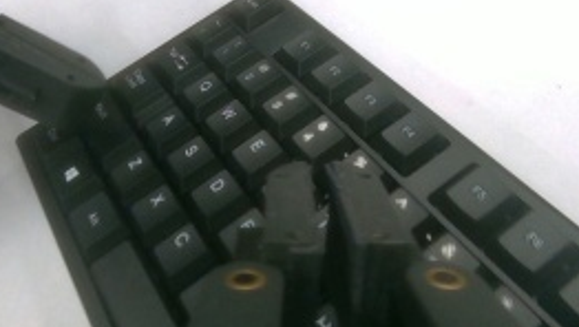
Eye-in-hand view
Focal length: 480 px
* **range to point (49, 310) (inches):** 6.5
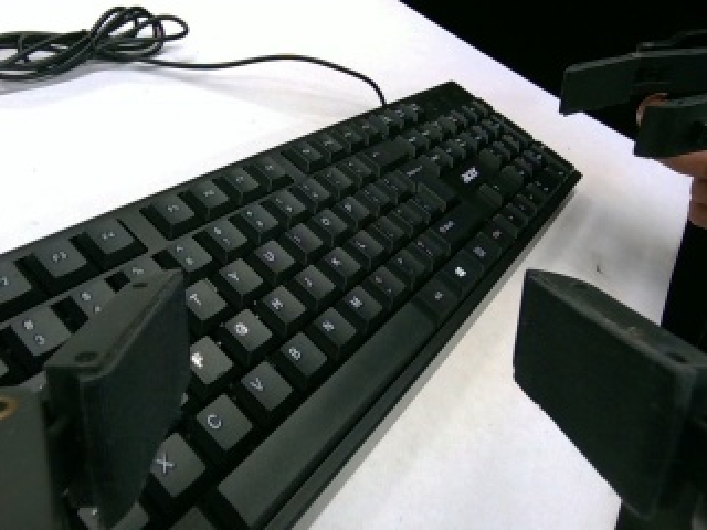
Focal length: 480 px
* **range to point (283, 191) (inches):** 8.8
